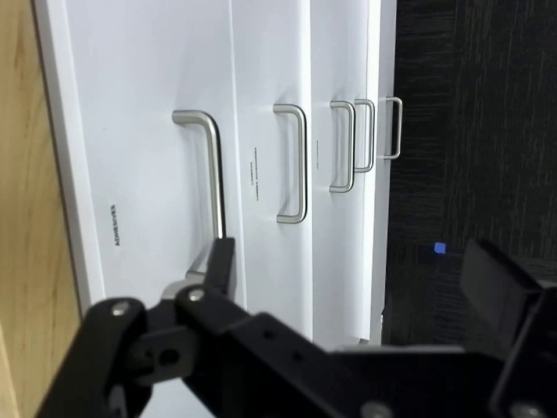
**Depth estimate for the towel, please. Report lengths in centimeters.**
No towel in view.

**Give the pixel coordinates of the topmost drawer.**
[130, 146]

